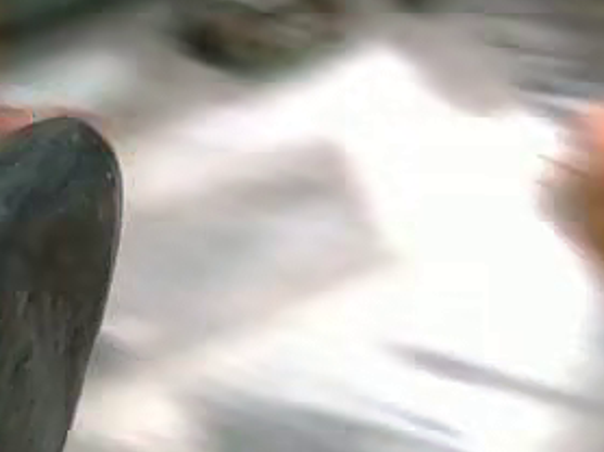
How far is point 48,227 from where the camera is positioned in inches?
3.15

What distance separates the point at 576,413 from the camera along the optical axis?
941 millimetres

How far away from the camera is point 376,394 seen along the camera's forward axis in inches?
40.48

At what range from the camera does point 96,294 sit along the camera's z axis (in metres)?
0.09

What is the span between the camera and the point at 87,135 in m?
0.09
